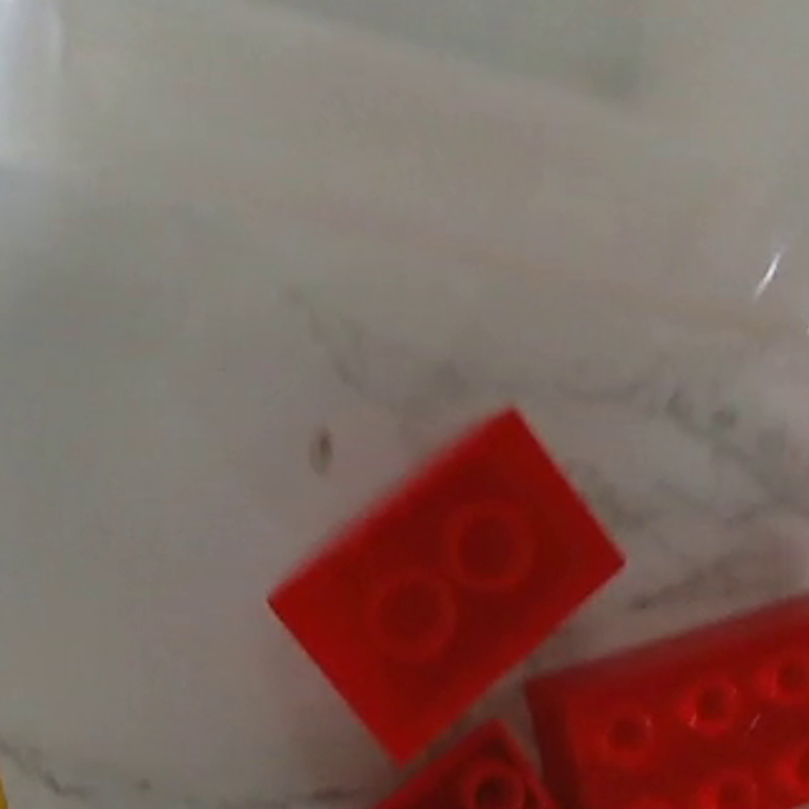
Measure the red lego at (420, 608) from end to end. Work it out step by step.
Real span: about 4.7 cm
Edge pixels: (331, 682), (569, 486)
Span in the image = sqrt((569 - 331)^2 + (682 - 486)^2) = 308 px
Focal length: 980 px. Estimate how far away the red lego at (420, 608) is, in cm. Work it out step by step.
Depth = focal length * real span / span in the image = 980 * 4.7 / 308 = 15.0 cm
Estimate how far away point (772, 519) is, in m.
0.193
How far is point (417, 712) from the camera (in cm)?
14.6
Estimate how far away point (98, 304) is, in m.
0.156
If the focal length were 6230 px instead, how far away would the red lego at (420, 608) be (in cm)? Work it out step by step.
Depth = focal length * real span / span in the image = 6230 * 4.7 / 308 = 95.1 cm
